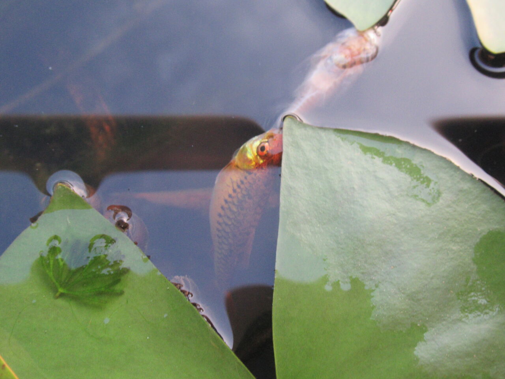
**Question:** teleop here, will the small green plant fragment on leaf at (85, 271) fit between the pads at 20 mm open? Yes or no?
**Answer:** No

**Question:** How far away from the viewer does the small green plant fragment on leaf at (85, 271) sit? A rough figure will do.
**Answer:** 21 cm

